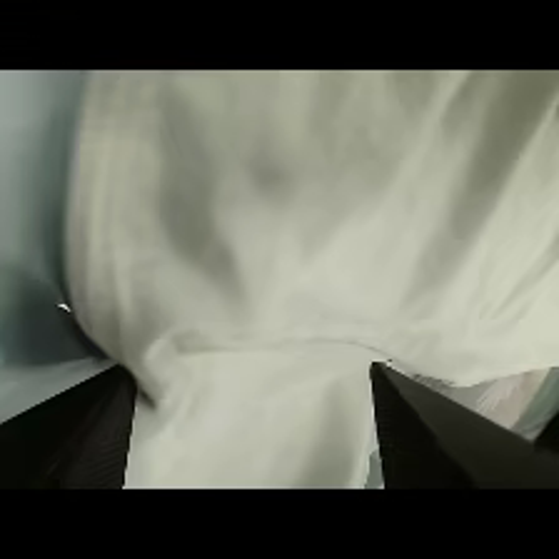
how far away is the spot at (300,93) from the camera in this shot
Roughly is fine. 16 cm
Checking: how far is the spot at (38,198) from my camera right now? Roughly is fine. 13 cm
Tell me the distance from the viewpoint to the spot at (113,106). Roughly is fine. 13 cm
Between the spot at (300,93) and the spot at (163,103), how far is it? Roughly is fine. 4 cm
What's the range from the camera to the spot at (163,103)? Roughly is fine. 13 cm
